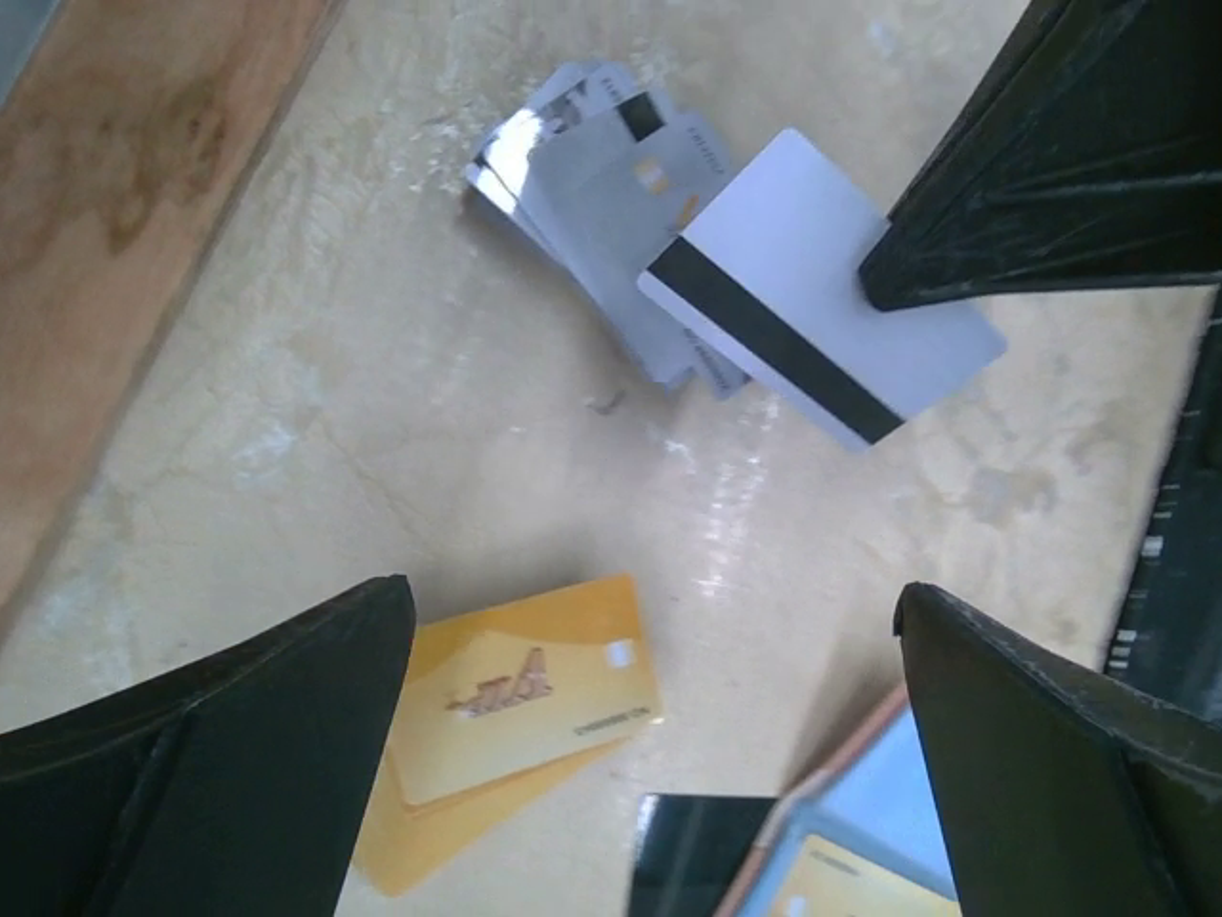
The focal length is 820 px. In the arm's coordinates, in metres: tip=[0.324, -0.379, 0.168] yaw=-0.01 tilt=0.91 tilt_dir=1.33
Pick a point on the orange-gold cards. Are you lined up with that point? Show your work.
Orange-gold cards: pixel (516, 698)
Where the gripper would land if it went straight down: (543, 546)
Gap right in the image ≈ -0.012 m
Gap up in the image ≈ -0.047 m
Image right, in the arm's axes = (cos(yaw), sin(yaw)) = (cos(-0.01), sin(-0.01)) = (1.000, -0.010)
Image up, in the arm's axes = (-sin(yaw), cos(yaw)) = (0.010, 1.000)
Move = gap right × image right + gap up × image up = -0.012 × (1.000, -0.010) + (-0.047) × (0.010, 1.000) = (-0.012, -0.047) m
New position = tip + move = (0.324, -0.379) + (-0.012, -0.047) = (0.312, -0.426) m
Distance to move = √((-0.012)² + (-0.047)²) = 0.049 m
Lined up (within 0.02 m)? 0.049 ≥ 0.02, so no
